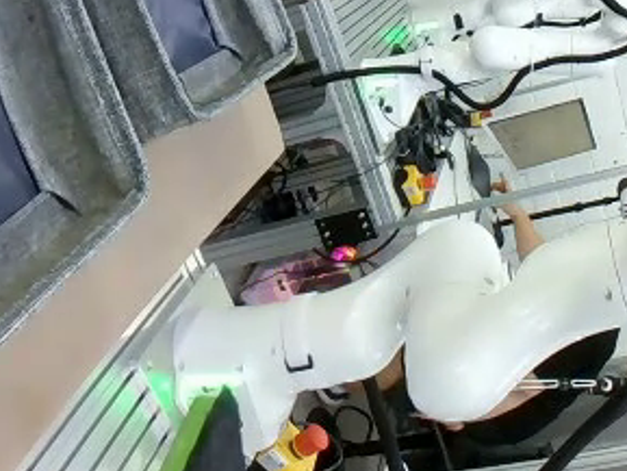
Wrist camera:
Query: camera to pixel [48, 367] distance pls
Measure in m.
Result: about 0.558 metres
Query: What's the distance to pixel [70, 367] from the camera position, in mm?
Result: about 582 millimetres
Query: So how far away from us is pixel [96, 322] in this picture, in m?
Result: about 0.622 metres
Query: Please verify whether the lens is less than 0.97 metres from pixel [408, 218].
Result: no
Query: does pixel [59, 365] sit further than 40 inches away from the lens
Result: no
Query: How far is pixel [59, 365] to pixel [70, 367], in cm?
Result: about 1.2 centimetres
